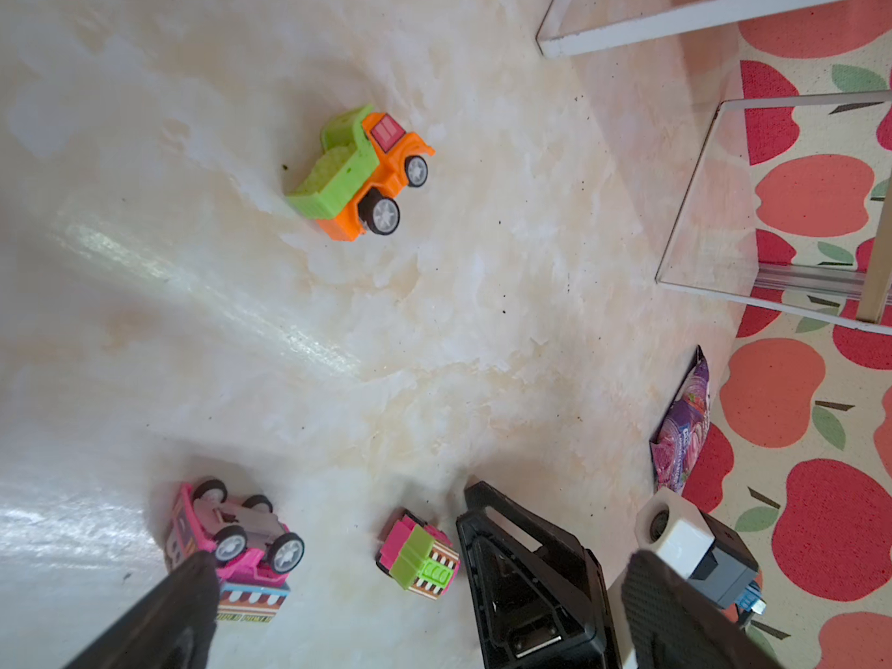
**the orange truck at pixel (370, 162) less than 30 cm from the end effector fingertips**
Yes.

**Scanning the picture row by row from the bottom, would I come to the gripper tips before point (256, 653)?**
No.

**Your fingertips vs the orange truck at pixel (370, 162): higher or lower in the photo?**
Lower.

